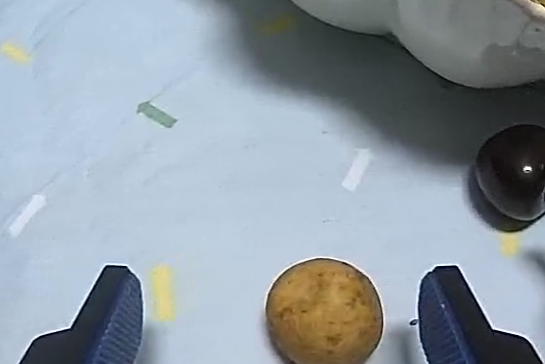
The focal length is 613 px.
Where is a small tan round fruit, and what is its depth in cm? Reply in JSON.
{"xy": [324, 319], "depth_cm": 12.6}
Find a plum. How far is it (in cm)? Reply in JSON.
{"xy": [524, 187], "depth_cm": 15.2}
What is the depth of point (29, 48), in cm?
21.4
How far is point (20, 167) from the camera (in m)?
0.176
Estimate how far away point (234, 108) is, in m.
0.192
